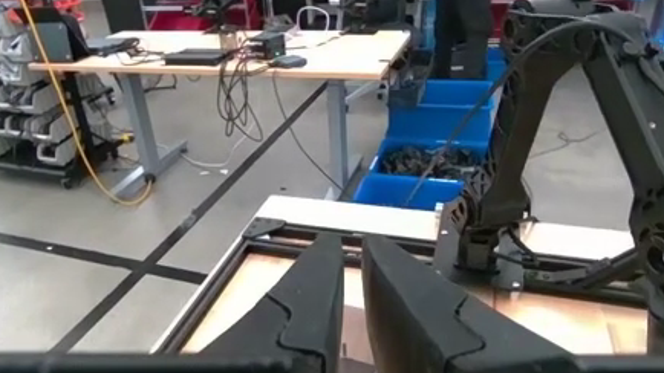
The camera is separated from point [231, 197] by 280.0 centimeters.
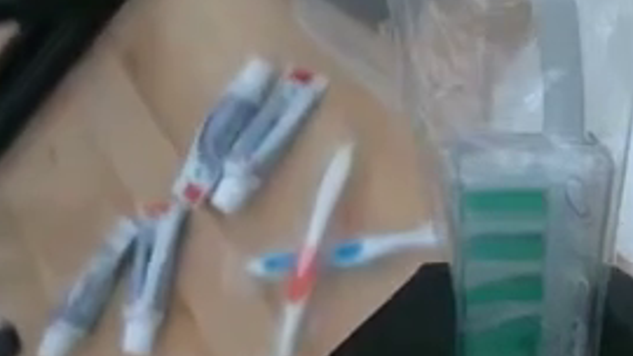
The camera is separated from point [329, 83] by 45.2 centimeters.
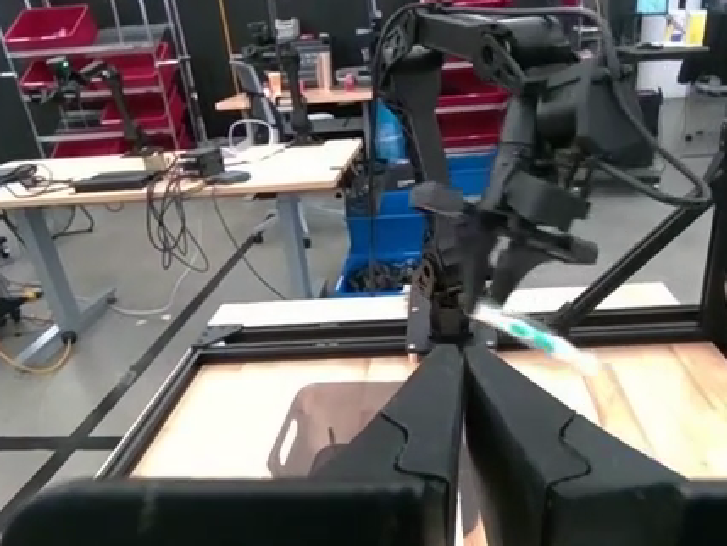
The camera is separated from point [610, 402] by 61.8 centimeters.
